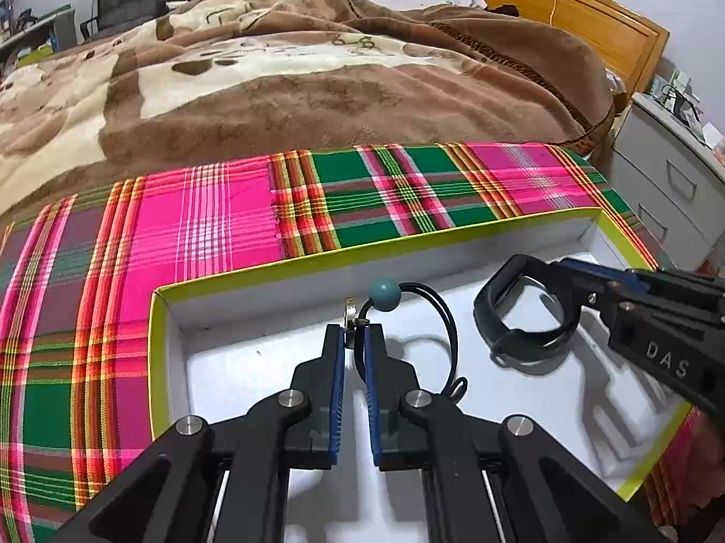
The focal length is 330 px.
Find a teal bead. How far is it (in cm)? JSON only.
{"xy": [385, 293], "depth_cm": 12.8}
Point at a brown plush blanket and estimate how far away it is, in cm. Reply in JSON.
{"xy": [260, 66], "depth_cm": 48.7}
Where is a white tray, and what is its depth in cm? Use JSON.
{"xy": [230, 336], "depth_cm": 13.8}
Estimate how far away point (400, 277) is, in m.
0.15
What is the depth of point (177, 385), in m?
0.11
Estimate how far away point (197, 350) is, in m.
0.13
